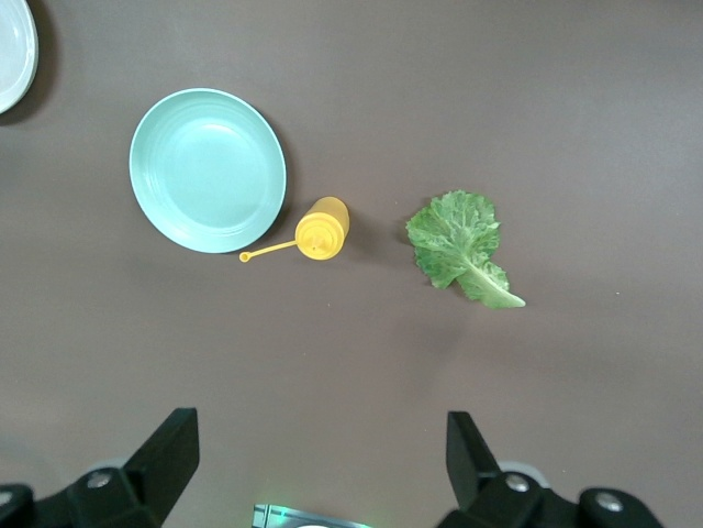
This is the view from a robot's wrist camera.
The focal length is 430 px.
(1) In the wrist camera image, does the mint green plate at x=205, y=154 need to be moved right or left to be at the green lettuce leaf?
Solution: right
(2) Relative to the yellow squeeze bottle, is the mint green plate at x=205, y=154 on the left or the right in the image?
Solution: left
(3) Is the mint green plate at x=205, y=154 broader than 80 millimeters? Answer yes or no.
Solution: yes
